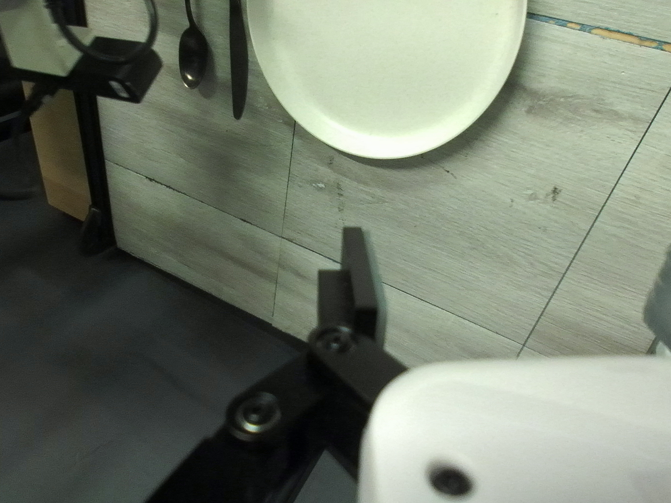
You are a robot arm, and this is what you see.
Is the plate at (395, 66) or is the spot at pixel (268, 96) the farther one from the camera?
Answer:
The spot at pixel (268, 96) is deeper.
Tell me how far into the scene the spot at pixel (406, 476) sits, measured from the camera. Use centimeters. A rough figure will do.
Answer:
Estimated at 7cm.
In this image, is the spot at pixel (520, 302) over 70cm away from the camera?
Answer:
No.
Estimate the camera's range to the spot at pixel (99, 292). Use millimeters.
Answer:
Maybe 787mm.
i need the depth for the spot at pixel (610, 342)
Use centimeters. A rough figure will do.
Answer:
The spot at pixel (610, 342) sits about 51cm away.
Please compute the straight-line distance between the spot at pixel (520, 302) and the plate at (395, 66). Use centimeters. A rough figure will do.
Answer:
Straight line: 27cm.
